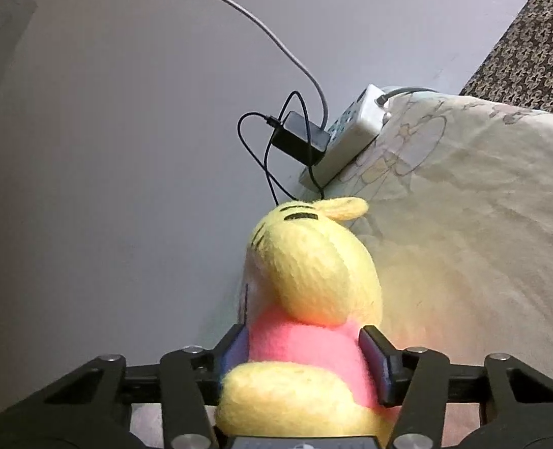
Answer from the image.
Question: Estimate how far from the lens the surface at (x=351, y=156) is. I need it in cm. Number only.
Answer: 45.8

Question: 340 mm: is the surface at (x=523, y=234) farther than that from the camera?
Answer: nope

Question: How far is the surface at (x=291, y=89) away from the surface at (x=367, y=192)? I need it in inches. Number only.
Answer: 12.7

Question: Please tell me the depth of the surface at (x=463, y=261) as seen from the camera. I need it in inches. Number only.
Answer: 6.8

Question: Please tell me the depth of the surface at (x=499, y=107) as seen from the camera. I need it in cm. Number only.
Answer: 22.4

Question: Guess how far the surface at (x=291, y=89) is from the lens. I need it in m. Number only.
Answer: 0.608

